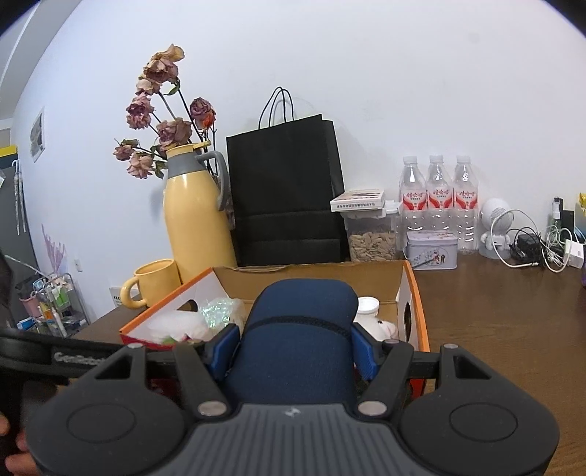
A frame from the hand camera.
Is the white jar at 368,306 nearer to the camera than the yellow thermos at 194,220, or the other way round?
the white jar

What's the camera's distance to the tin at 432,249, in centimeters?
47.7 cm

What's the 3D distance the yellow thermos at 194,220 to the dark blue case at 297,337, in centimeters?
47.0 cm

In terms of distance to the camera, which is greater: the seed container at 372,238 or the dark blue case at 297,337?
the seed container

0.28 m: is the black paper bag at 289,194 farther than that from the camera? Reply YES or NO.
YES

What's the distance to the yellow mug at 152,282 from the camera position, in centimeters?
49.2 cm

